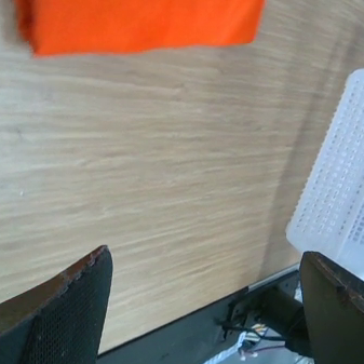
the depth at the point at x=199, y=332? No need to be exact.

Somewhere near 570 mm.

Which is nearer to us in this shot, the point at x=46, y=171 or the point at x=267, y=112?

That would be the point at x=46, y=171.

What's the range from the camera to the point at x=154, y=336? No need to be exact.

501 mm or so.

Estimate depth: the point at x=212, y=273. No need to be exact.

The camera is 546 mm from the point at x=212, y=273.

